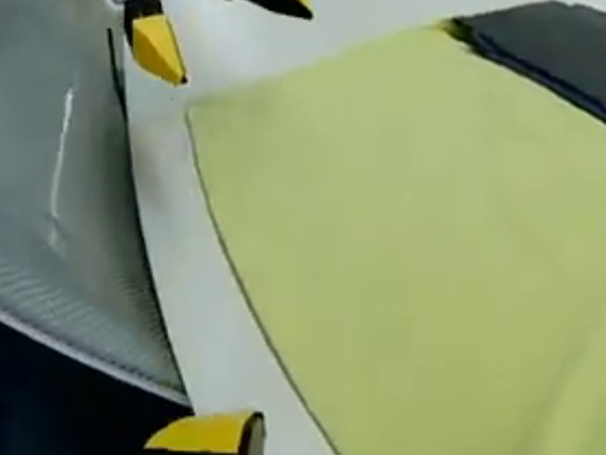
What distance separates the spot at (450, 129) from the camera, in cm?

26.9 cm

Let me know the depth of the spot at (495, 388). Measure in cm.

15.5 cm

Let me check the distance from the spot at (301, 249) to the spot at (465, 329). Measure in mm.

88 mm

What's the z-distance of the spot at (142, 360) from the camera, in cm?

19.3 cm

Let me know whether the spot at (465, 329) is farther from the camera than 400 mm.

No

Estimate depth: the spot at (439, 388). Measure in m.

0.161 m

